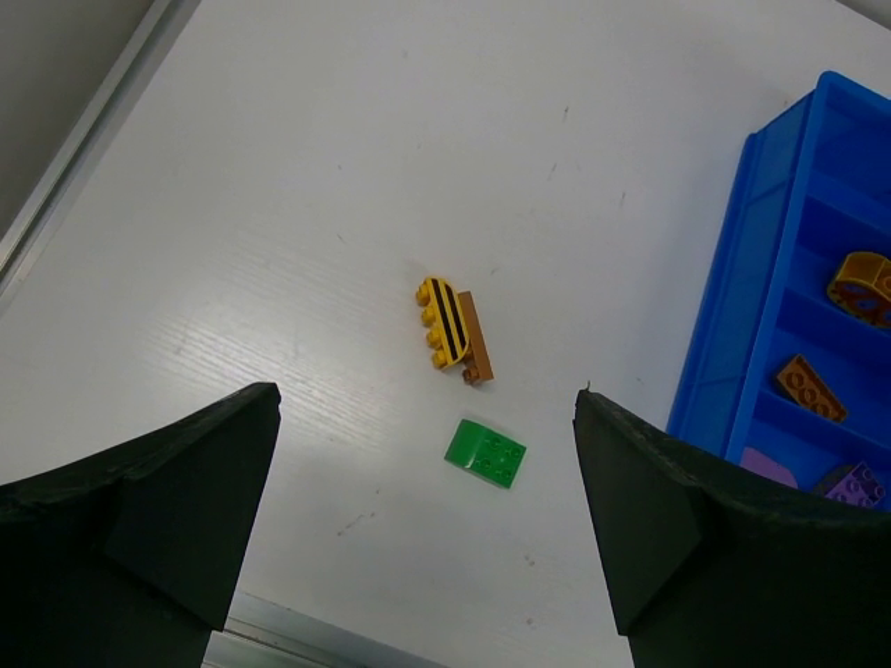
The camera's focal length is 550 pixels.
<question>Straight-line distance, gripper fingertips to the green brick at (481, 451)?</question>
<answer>23.4cm</answer>
